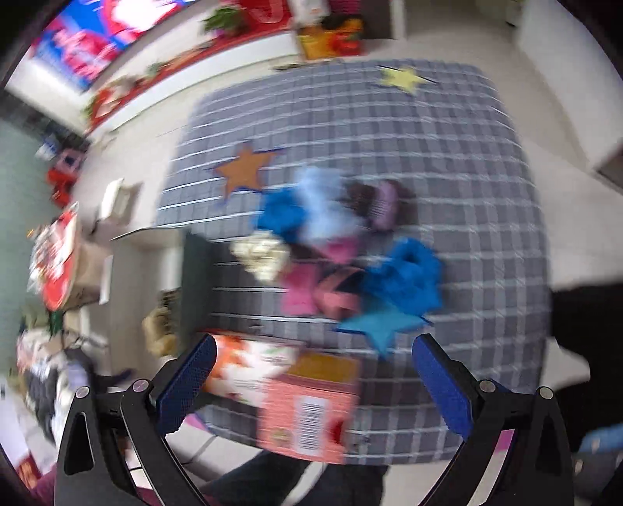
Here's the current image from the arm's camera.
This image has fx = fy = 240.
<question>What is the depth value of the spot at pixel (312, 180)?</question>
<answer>31.5 centimeters</answer>
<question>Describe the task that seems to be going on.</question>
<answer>Someone seems to be sorting or tidying the small fabric items and stars on the table, perhaps into a bin or box.</answer>
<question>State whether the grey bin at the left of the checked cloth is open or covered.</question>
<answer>Open, with no lid on</answer>
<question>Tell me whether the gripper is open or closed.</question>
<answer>The gripper is open, with its two jaws spread apart.</answer>
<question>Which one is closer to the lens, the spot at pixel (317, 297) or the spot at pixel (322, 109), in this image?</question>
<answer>the spot at pixel (317, 297)</answer>
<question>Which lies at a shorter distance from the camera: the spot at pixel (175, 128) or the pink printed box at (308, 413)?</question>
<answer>the pink printed box at (308, 413)</answer>
